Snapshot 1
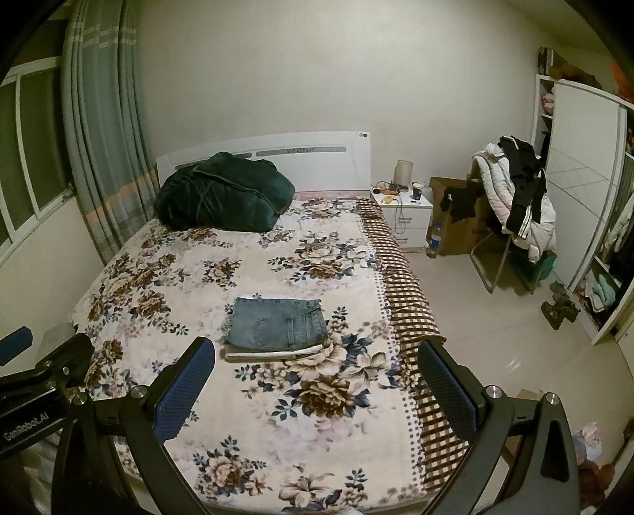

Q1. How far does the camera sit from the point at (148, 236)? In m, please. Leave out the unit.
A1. 1.41

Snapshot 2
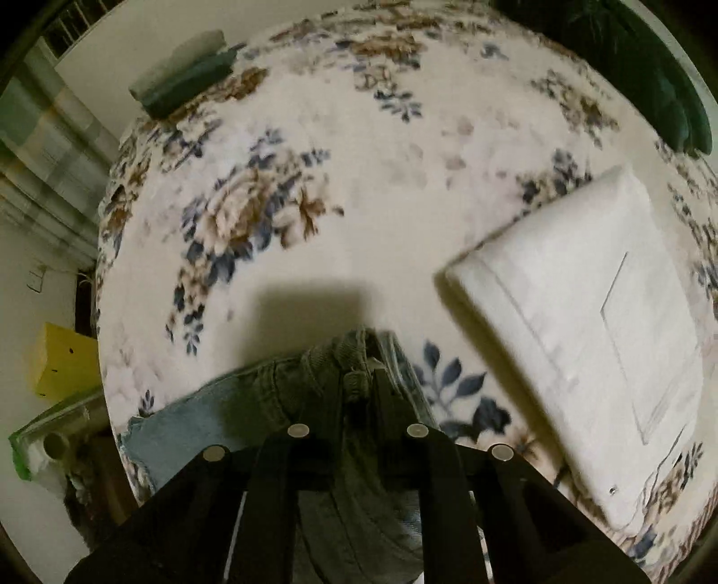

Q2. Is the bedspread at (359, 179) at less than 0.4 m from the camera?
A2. Yep

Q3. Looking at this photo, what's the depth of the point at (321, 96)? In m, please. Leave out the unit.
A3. 0.30

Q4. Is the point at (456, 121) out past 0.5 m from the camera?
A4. Nope

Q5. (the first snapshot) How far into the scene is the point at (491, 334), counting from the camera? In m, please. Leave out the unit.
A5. 1.31

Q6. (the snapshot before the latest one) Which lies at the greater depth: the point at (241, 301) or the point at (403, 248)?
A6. point at (403, 248)

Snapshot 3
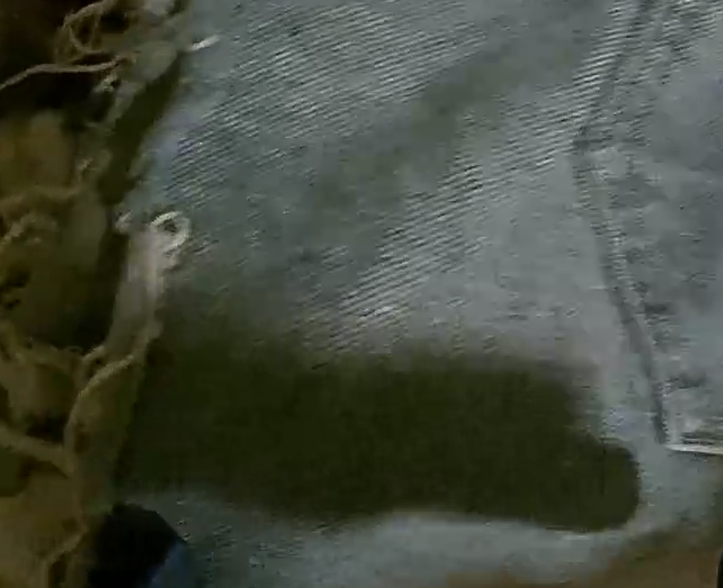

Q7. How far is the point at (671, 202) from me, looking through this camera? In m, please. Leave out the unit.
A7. 0.15

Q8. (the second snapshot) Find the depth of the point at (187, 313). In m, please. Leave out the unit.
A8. 0.21

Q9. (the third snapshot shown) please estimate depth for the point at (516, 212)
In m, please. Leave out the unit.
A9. 0.14

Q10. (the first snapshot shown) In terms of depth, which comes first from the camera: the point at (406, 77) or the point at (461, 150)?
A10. point at (406, 77)

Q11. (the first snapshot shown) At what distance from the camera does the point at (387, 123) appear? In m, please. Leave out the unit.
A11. 1.65

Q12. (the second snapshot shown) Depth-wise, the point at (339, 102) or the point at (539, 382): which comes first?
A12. point at (539, 382)

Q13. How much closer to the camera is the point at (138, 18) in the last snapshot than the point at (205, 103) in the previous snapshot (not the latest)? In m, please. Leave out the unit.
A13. 0.27

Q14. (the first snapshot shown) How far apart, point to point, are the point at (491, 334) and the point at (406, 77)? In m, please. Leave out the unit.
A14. 2.03

